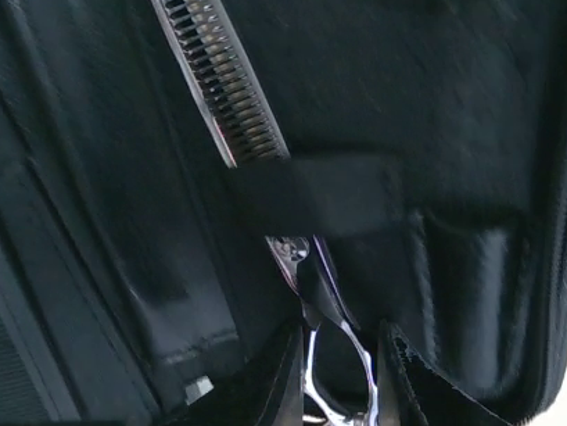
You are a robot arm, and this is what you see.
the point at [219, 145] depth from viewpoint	0.115 m
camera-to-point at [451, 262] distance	0.125 m
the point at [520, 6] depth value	0.100 m
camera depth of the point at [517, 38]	0.103 m
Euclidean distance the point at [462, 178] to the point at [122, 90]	0.073 m
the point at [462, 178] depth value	0.118 m
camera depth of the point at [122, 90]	0.115 m
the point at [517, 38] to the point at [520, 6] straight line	0.006 m
